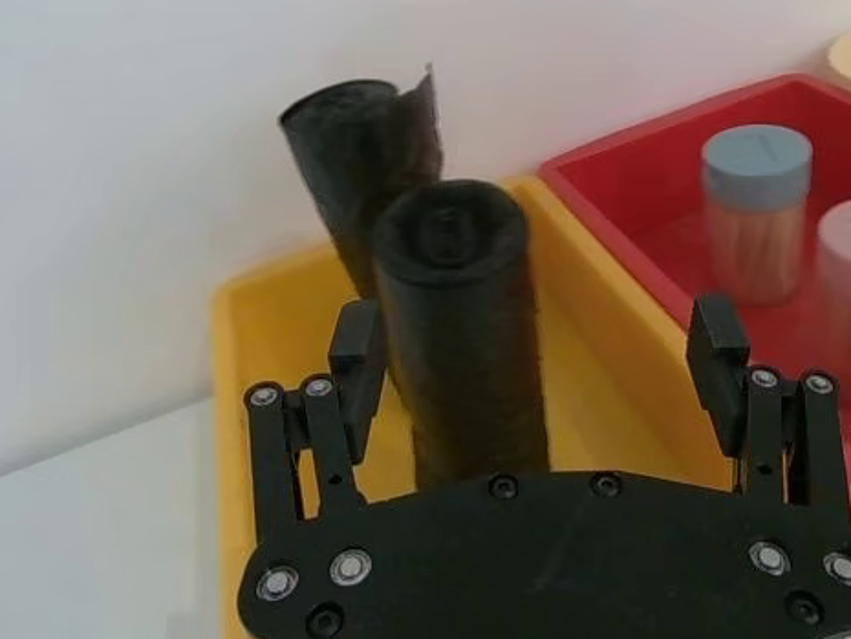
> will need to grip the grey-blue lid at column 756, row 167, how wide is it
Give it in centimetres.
4.8 cm.
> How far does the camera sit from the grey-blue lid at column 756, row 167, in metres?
0.336 m.
